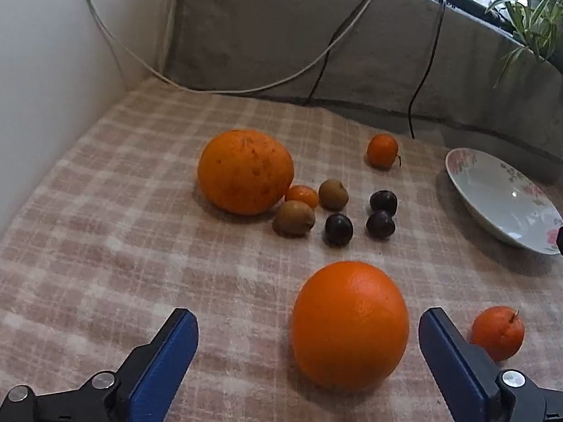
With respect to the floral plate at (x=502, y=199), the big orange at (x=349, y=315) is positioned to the left in the frame.
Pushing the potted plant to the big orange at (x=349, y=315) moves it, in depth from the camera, closer
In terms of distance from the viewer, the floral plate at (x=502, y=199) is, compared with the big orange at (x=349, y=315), farther.
